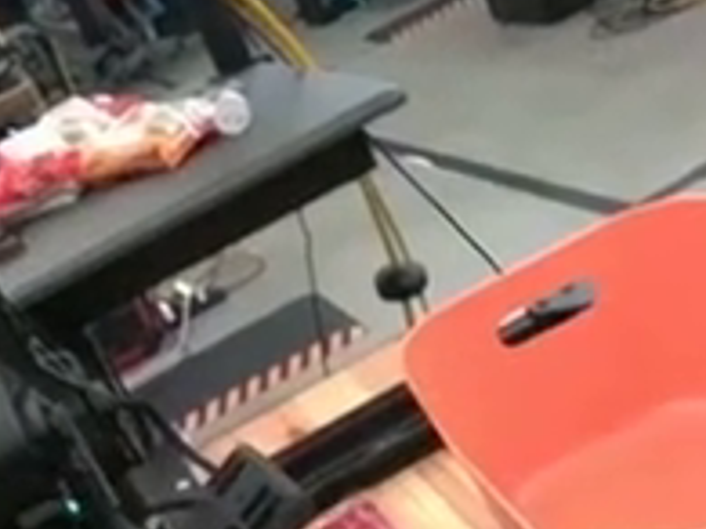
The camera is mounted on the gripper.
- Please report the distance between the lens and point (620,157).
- 3.54 m
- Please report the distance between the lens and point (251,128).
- 1.14 m
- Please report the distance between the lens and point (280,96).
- 1.21 m
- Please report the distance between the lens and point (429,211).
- 3.74 m
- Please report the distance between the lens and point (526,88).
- 4.55 m
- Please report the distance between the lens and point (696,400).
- 0.67 m
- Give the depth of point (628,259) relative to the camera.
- 0.66 m
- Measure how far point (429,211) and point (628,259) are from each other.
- 3.08 m
